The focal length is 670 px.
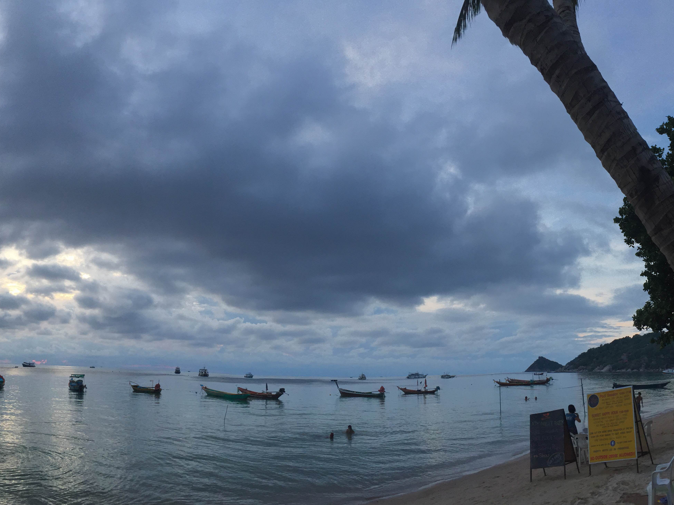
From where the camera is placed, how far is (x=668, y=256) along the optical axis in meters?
4.01

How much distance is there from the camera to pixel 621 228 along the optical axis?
21070 millimetres

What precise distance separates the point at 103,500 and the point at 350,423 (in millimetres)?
31354

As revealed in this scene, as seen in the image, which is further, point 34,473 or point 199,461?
point 199,461

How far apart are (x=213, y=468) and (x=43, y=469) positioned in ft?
21.6

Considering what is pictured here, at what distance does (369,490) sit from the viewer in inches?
866

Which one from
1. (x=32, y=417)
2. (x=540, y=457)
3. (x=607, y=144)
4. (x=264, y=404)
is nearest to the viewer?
(x=607, y=144)

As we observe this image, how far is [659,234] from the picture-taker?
404cm

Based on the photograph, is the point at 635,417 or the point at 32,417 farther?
the point at 32,417

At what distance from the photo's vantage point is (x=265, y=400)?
259 feet

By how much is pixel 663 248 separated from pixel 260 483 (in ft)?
70.5

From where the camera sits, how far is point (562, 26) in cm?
424

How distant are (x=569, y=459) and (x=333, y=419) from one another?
3984 centimetres

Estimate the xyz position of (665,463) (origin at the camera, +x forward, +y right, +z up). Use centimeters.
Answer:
(1215, 538, -356)

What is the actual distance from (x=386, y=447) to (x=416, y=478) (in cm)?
943

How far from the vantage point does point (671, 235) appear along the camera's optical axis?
4.00 m

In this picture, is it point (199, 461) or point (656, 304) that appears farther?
point (199, 461)

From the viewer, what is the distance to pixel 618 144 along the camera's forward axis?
407cm

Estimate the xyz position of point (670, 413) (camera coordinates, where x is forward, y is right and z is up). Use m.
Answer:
(36.61, 16.45, -8.18)

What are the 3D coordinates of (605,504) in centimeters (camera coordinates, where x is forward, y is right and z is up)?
(1192, 435, -421)

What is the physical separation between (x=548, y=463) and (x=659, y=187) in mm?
12631

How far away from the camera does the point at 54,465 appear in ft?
84.1

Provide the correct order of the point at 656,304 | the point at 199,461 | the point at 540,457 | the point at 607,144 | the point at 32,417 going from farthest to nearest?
1. the point at 32,417
2. the point at 199,461
3. the point at 656,304
4. the point at 540,457
5. the point at 607,144
